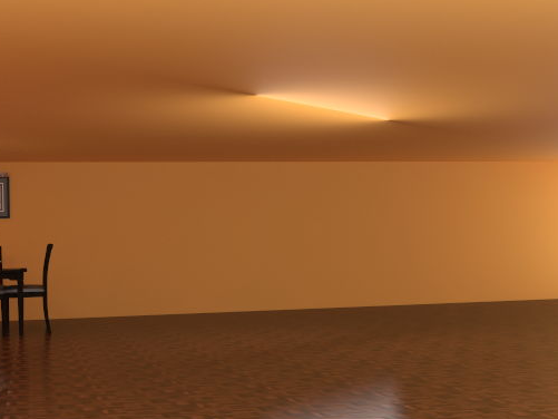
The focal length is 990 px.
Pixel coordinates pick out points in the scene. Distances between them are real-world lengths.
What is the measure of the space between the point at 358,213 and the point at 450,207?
1185 mm

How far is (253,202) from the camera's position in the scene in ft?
37.3

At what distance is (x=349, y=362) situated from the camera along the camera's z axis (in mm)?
5949

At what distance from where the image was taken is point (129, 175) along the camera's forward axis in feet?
36.2

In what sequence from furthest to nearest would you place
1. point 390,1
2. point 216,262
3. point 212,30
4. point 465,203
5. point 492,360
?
point 465,203, point 216,262, point 492,360, point 212,30, point 390,1

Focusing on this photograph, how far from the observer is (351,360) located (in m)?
6.06

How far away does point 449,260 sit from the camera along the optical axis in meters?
11.9

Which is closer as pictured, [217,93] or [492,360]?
[492,360]

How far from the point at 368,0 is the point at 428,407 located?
1.74 metres

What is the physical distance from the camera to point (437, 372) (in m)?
5.37

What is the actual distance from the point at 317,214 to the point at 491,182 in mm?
2264

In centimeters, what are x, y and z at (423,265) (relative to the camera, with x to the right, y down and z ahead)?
(174, 68, 1186)

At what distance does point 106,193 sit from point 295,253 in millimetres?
2276

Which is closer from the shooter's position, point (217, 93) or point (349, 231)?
point (217, 93)

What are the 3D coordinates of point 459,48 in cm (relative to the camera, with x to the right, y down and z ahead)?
(94, -84, 514)

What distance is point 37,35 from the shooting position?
4606 mm

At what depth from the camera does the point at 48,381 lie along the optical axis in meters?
5.41

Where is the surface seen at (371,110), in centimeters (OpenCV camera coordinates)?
(69, -74, 740)

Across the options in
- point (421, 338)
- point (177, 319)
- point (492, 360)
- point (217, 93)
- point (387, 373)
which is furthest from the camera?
point (177, 319)

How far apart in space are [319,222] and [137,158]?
2.29m

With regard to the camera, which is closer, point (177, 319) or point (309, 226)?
point (177, 319)

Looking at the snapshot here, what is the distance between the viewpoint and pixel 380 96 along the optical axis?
6703 millimetres

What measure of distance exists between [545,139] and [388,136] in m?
1.74
